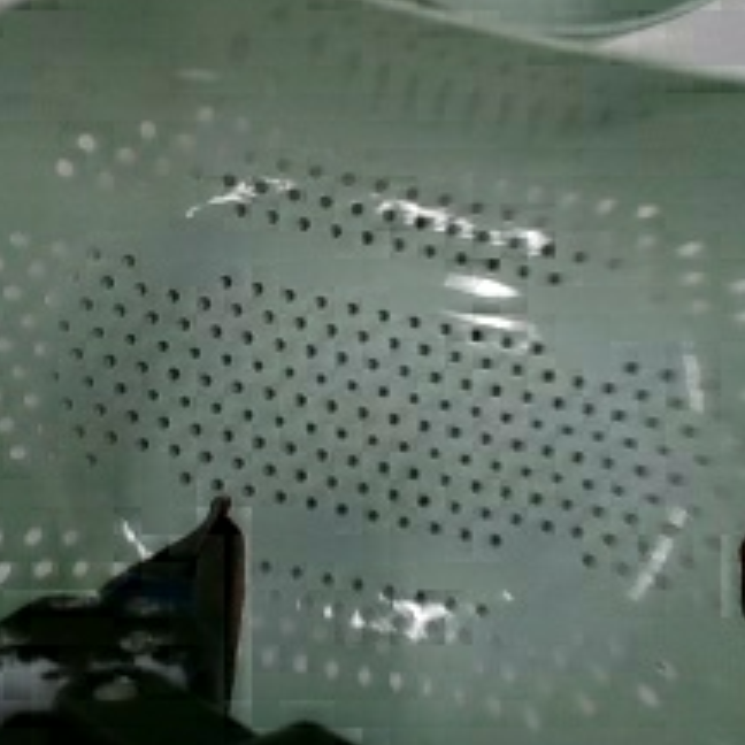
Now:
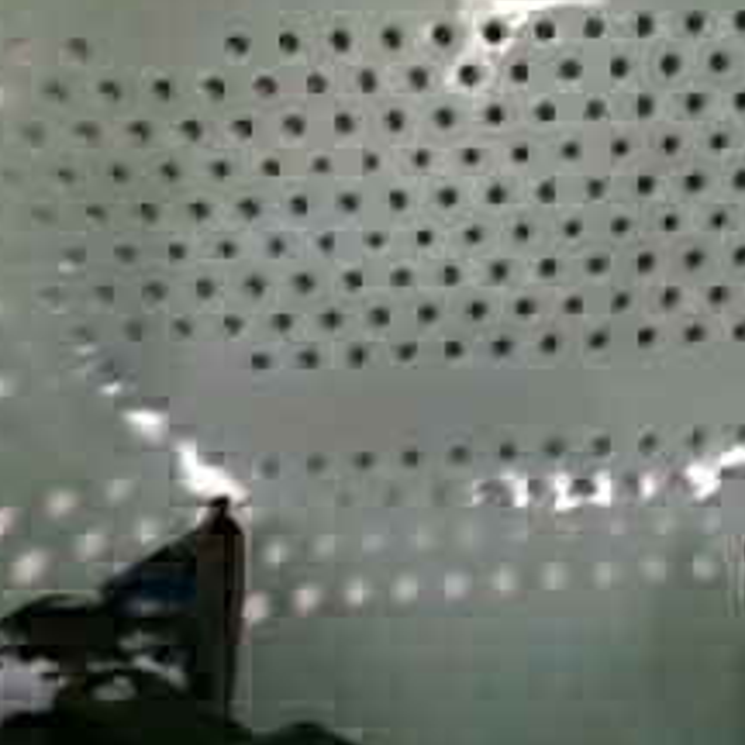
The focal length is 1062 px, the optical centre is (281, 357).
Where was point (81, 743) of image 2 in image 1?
on the gripper
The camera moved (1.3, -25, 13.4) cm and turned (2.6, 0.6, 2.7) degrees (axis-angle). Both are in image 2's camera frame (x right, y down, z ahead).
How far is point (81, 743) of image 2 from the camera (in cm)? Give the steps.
Match in image 1: it moves with the camera, so can't triangulate
Estimated depth ≈ 9.8 cm
